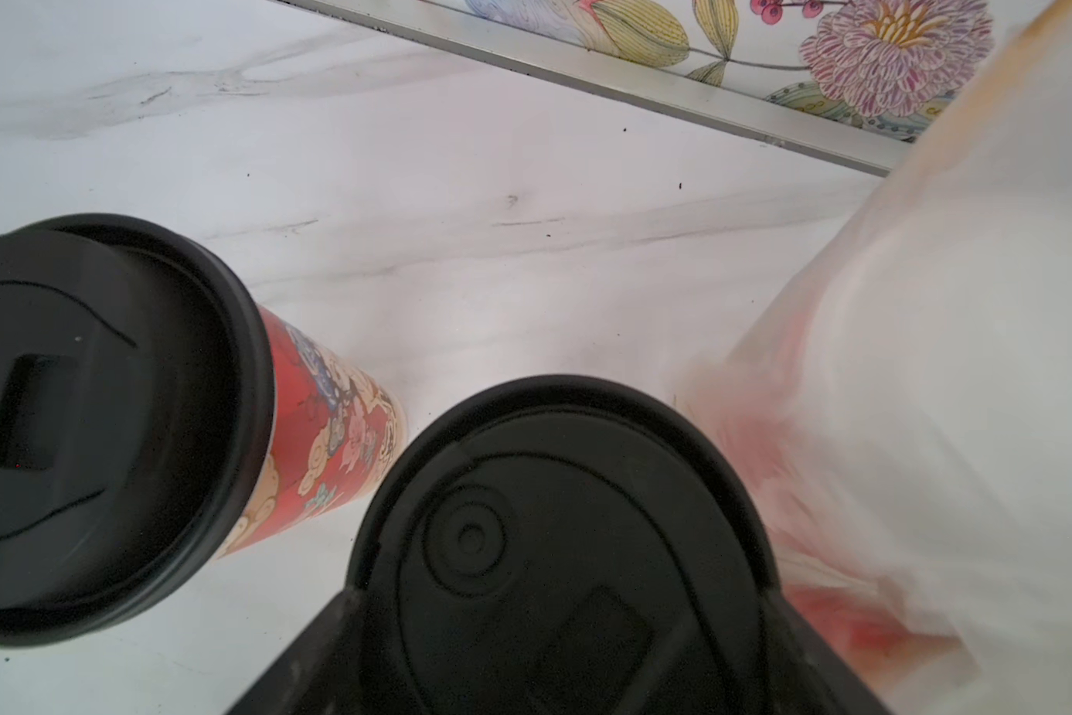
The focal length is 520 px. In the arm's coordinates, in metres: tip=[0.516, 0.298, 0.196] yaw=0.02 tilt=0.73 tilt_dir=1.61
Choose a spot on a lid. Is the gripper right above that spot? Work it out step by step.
Lid: at (565, 560)
Where the gripper would land: (559, 626)
Offset right in the image ≈ 0.001 m
Offset up in the image ≈ 0.012 m
Image right, in the arm's axes = (cos(yaw), sin(yaw)) = (cos(0.02), sin(0.02)) = (1.000, 0.020)
Image up, in the arm's axes = (-sin(yaw), cos(yaw)) = (-0.020, 1.000)
Move = offset right · image right + offset up · image up = 0.001 · (1.000, 0.020) + 0.012 · (-0.020, 1.000) = (0.001, 0.012) m
Target = tip + move = (0.516, 0.298) + (0.001, 0.012) = (0.517, 0.310) m
Length of the move = √(0.001² + 0.012²) = 0.012 m
Lined up (within 0.02 m)? 0.012 < 0.02, so yes
